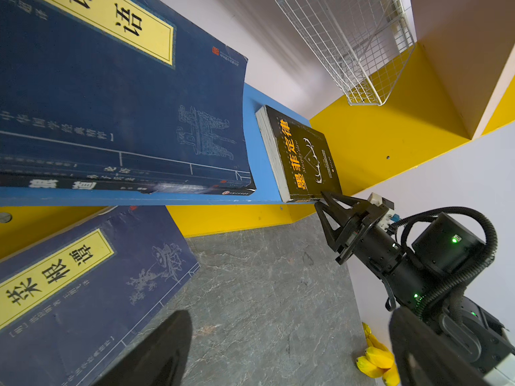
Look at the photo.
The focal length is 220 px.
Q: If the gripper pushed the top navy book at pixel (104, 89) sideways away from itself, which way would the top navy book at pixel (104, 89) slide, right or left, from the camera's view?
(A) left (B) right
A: (A) left
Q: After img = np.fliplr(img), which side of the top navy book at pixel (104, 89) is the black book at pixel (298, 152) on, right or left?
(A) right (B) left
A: (B) left
